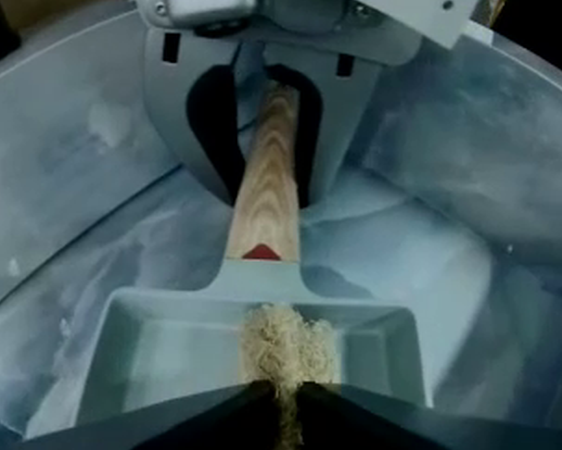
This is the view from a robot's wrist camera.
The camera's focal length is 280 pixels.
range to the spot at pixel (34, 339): 15 cm.
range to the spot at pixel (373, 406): 7 cm.
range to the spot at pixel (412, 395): 11 cm.
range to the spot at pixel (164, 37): 10 cm.
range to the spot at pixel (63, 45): 12 cm.
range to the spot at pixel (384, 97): 19 cm.
